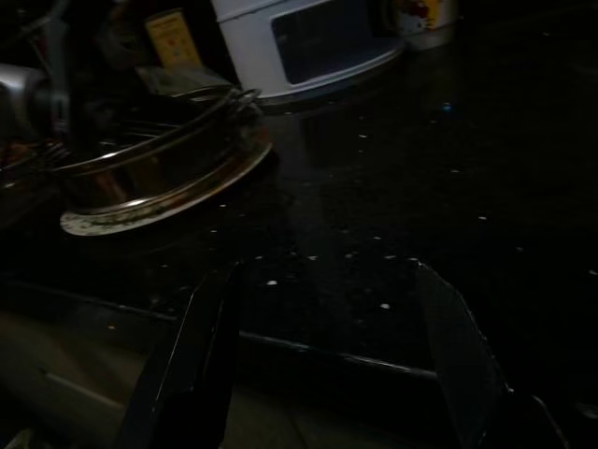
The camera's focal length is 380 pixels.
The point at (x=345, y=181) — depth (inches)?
approximately 9.9 inches
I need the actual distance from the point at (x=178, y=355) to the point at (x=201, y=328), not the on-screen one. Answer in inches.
approximately 0.3 inches
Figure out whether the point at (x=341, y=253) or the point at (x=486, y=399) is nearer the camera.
the point at (x=486, y=399)
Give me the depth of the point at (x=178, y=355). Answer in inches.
approximately 2.7 inches
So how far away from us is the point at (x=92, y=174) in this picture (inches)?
approximately 10.1 inches
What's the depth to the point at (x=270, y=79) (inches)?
approximately 18.9 inches
